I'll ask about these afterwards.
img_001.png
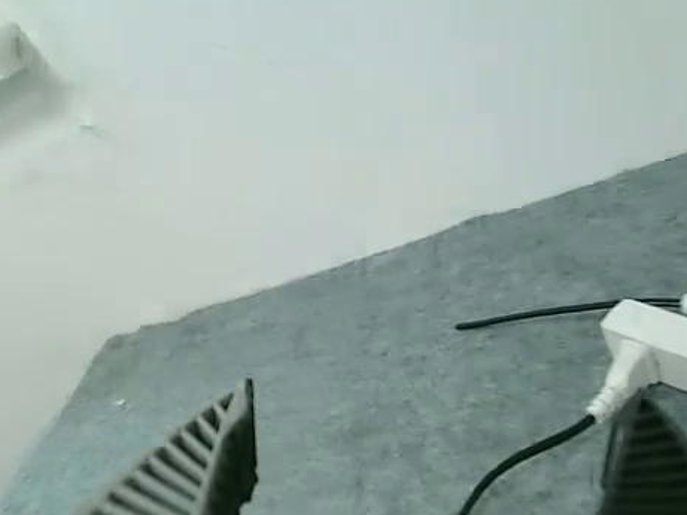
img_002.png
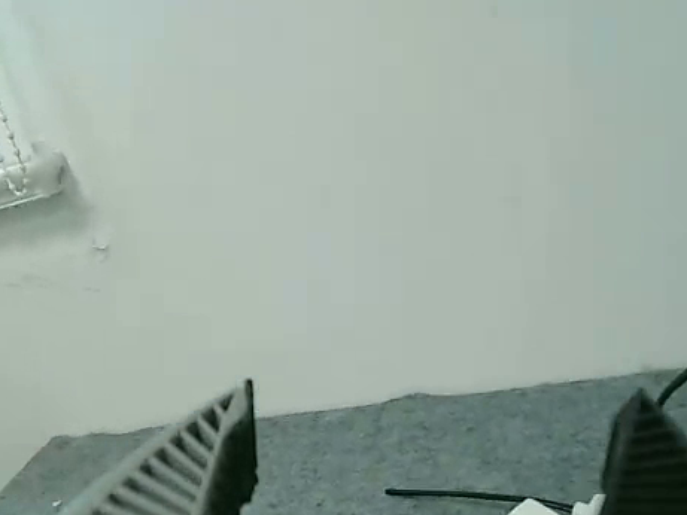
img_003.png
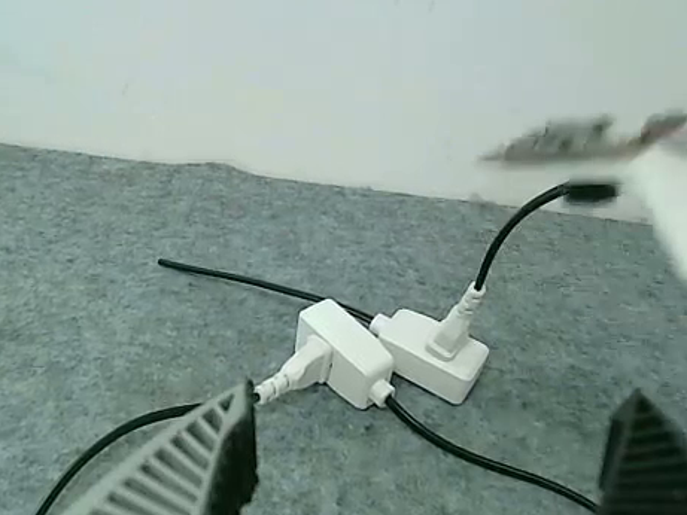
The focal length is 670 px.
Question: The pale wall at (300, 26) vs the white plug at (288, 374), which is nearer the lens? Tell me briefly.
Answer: Pretty sure it's the white plug.

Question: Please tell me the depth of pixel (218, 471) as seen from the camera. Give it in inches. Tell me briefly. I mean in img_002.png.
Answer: Depth: 3.8 inches.

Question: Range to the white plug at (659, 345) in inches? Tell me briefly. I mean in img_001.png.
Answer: Somewhere near 11.7 inches.

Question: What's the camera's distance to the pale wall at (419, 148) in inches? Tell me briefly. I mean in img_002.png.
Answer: About 19.8 inches.

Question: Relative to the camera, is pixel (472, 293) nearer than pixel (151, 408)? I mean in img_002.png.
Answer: yep

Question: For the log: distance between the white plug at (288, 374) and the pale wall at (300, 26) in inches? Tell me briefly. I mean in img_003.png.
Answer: I get 9.4 inches.

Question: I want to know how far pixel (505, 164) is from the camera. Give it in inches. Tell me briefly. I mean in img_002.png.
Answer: Approximately 19.5 inches.

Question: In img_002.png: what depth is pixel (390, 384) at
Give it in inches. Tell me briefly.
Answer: Roughly 22.7 inches from the viewpoint.

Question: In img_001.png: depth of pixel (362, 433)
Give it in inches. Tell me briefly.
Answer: Close to 14.8 inches.

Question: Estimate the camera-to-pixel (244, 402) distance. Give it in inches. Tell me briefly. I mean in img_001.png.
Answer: I'd estimate 4.5 inches.

